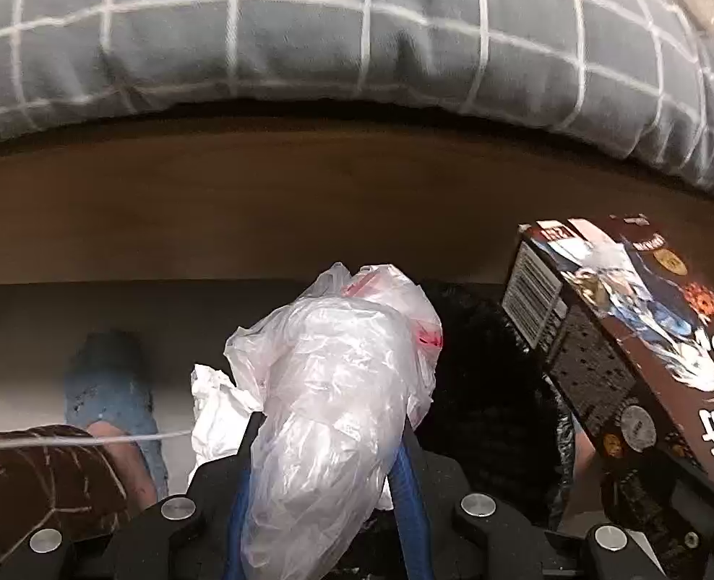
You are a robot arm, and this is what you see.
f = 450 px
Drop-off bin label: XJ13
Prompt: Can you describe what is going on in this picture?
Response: A gripper holds a crumpled, see-through plastic bag over a bin with a black liner, beside a bed with checked bedding and a dark printed box.

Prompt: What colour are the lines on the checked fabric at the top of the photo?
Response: White or off-white

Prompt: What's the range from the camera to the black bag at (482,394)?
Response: 42.1 centimeters.

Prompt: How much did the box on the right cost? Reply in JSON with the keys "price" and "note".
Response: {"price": null, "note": "The photo does not show what the box cost, so I can't tell."}

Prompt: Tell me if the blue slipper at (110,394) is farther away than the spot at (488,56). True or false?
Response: True.

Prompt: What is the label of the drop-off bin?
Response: The drop-off bin's label is XJ13.

